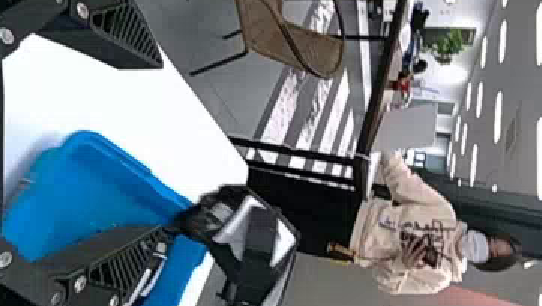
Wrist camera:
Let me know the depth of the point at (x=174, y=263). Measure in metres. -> Estimated at 0.552 m.
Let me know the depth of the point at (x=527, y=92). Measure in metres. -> Estimated at 5.184 m.
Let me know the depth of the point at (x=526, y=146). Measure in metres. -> Estimated at 4.778 m.
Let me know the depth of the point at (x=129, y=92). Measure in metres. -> Estimated at 0.461 m.
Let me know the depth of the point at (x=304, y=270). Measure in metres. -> Estimated at 2.406 m.
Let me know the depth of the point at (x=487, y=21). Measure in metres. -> Estimated at 8.728 m.
